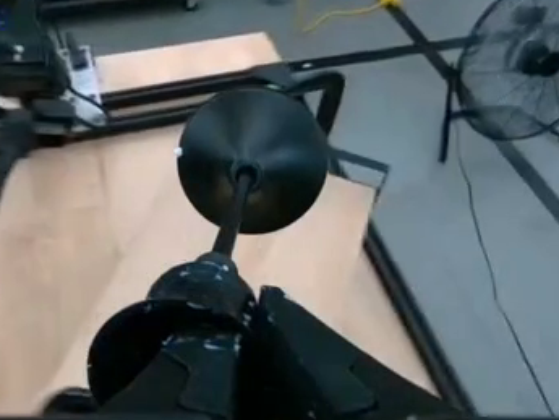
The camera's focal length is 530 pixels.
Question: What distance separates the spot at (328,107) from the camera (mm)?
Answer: About 863 mm from the camera.

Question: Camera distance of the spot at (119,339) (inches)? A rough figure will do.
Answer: The camera is 3 in from the spot at (119,339).

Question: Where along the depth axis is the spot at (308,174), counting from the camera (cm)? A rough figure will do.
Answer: I'd say 17 cm.

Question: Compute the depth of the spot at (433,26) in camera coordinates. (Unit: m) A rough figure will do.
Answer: Depth: 2.54 m.

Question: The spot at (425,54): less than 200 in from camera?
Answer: Yes.

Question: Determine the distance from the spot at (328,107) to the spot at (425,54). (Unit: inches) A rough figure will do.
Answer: I'd say 66 in.

